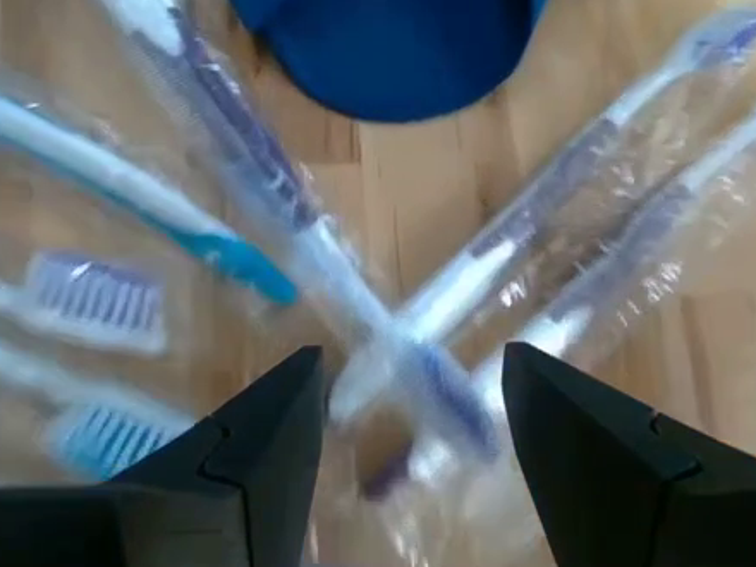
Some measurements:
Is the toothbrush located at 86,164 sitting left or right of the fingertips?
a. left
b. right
a
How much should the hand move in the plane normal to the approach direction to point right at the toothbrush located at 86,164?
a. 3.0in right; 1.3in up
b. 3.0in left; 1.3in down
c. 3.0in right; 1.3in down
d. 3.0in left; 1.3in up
d
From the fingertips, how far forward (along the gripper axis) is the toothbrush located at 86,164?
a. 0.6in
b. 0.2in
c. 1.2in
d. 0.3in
c
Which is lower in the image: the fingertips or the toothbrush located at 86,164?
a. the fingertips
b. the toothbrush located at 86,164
a
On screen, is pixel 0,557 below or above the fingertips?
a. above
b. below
b
